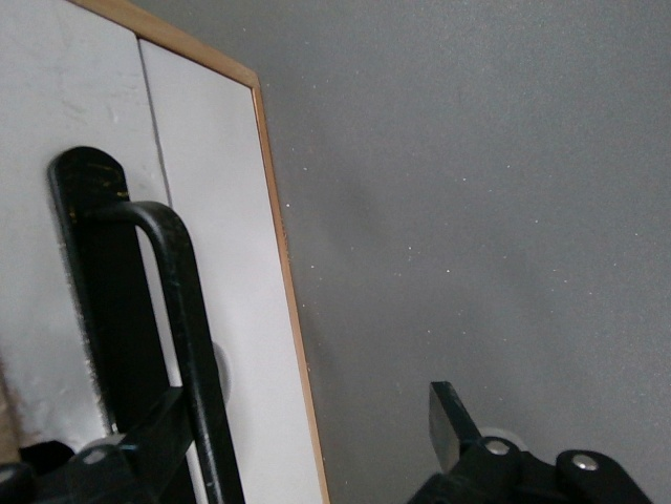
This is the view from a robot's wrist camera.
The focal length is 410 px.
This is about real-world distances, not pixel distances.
Question: how far between the spot at (408, 481) and the spot at (123, 156)
Answer: 28.4 cm or so.

Question: How far into the scene is the spot at (289, 227), counting from the camera?
Answer: Approximately 29.3 cm.

Question: Give me the depth of the black handle at (177, 314).
Answer: Approximately 13.5 cm.

Question: Who's farther from the camera here, the spot at (608, 251) or the spot at (123, 156)?
Answer: The spot at (608, 251) is further.

Question: What's the length of the vector from the spot at (125, 108) to the black handle at (177, 314)?
Answer: About 9.0 cm, straight-line.

Question: Give me the depth of the spot at (444, 171).
Answer: Around 25.8 cm.

Question: What's the depth of the spot at (125, 108) in this frame?
Answer: 16.3 cm.

Question: Which has the larger depth value, the spot at (56, 64) or the spot at (408, 481)?
Answer: Probably the spot at (408, 481).

